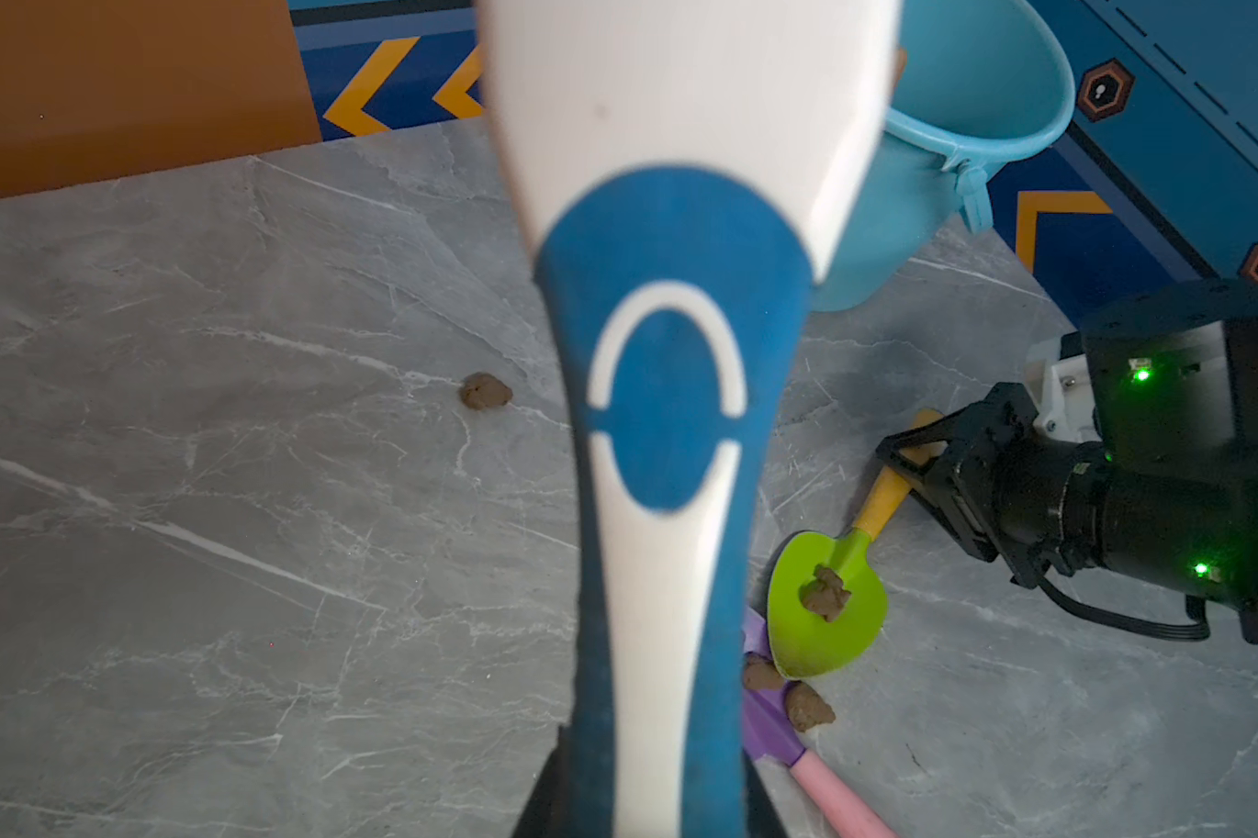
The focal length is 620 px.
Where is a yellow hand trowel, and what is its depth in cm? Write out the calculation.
Position in the image: (822, 575)
Edges: (777, 560), (880, 580)
Span in pixels = √((880 − 777)² + (580 − 560)²) = 105 px
Actual span ≈ 6.8 cm
Distance = focal length × actual span / span in pixels = 620 × 6.8 / 105 = 40.2 cm
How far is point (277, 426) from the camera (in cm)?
36.1
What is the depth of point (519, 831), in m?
0.077
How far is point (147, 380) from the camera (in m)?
0.354
